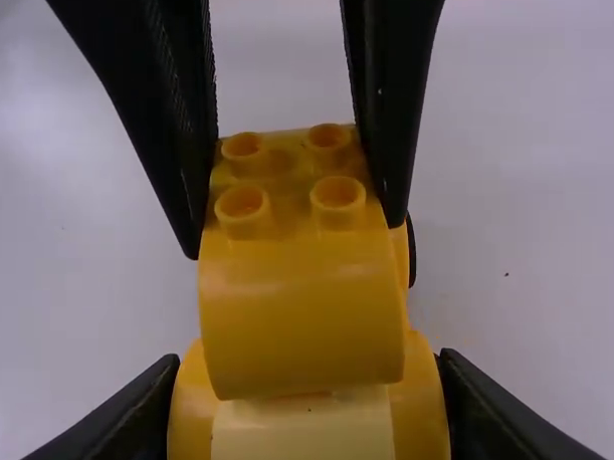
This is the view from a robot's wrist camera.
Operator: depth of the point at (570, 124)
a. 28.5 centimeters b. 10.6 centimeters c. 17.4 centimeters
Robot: c
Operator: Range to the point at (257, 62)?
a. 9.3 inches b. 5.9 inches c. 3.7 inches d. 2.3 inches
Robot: a
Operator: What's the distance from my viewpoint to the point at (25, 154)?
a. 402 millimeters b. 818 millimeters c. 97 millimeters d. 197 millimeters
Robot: d
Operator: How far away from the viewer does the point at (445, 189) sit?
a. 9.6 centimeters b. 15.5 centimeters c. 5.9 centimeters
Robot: b
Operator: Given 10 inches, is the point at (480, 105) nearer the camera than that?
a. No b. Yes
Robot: b
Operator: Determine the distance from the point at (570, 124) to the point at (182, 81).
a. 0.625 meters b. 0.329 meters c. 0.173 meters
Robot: c
